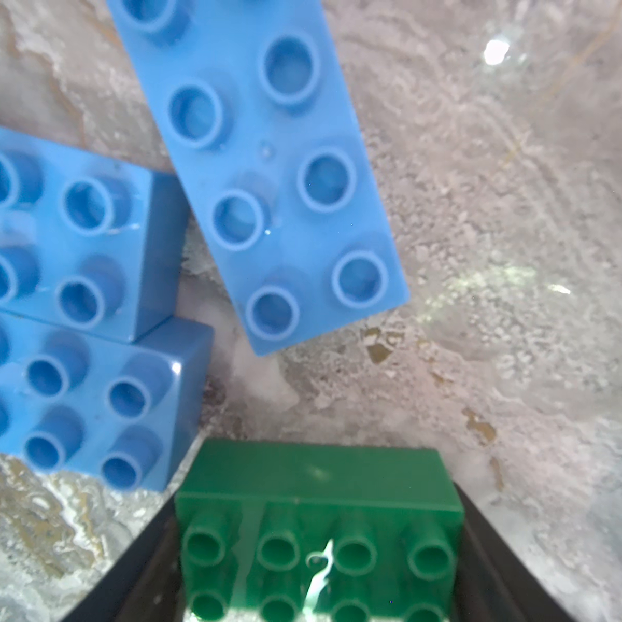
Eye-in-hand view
1. State the lateral offset of the green brick with respect to the gripper tips. (Unit: cm)
1.6 cm to the left
2. In the wrist camera, up or down from the end effector centerline, how far is the deeper blue block seen at (237, 66)? (Unit: cm)
9.5 cm up
3. If you want to line up with the deeper blue block seen at (237, 66), is it a left or a right move?
left
